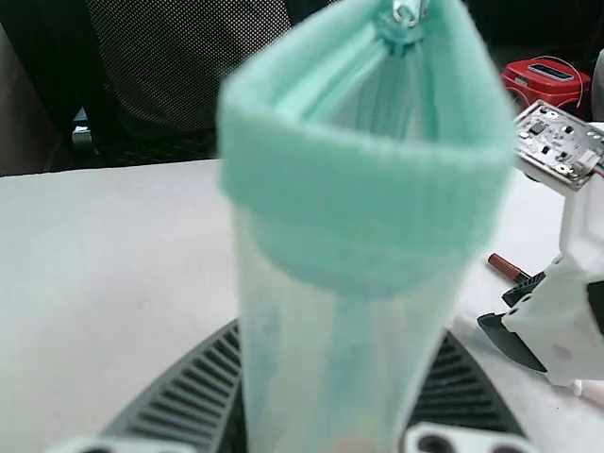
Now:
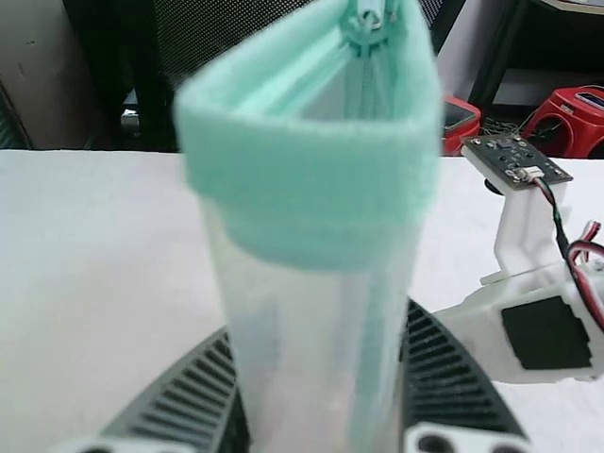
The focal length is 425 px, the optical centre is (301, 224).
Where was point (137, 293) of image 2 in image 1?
[97, 316]
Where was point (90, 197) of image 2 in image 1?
[43, 225]
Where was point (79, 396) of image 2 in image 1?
[45, 428]
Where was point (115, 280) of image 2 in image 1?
[74, 307]
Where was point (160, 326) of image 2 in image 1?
[124, 347]
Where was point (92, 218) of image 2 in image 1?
[46, 246]
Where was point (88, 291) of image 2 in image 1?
[47, 320]
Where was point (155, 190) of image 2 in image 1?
[110, 210]
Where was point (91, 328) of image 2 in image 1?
[52, 358]
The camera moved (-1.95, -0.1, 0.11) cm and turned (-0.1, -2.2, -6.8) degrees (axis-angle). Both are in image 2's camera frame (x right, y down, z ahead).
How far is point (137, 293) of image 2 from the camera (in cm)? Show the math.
Match in image 1: (97, 316)
Lens distortion: small
Without the rotation = (97, 316) rotated by (0.1, 2.2, 6.8) degrees = (108, 290)
Parallax in x = 108 − 137 = -29 px
Pixels from centre = 108 − 301 = -193 px
Depth = (focal length × move right − pixels from centre × move ahead) / parallax = (425 × (-1.95) − (-193) × 0.11) / (-29) = (-828.75 − (-21.23)) / (-29) = -807.52 / (-29) = 27.8 cm
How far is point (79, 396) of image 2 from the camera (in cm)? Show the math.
Match in image 1: (45, 428)
Lens distortion: small
Without the rotation = (45, 428) rotated by (0.1, 2.2, 6.8) degrees = (45, 392)
Parallax in x = 45 − 79 = -34 px
Pixels from centre = 45 − 301 = -256 px
Depth = (focal length × move right − pixels from centre × move ahead) / parallax = (425 × (-1.95) − (-256) × 0.11) / (-34) = (-828.75 − (-28.16)) / (-34) = -800.59 / (-34) = 23.5 cm
